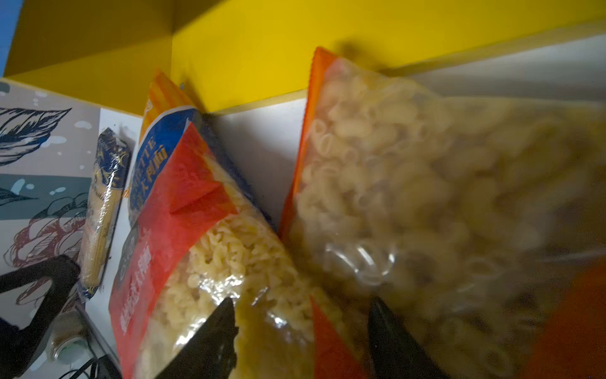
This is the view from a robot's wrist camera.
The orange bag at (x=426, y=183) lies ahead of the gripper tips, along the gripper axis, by 1.4 cm.
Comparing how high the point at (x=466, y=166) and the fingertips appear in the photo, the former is higher.
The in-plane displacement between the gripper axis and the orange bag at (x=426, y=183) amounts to 5.1 cm to the right and 5.0 cm up.
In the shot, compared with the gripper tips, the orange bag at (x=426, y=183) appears higher.
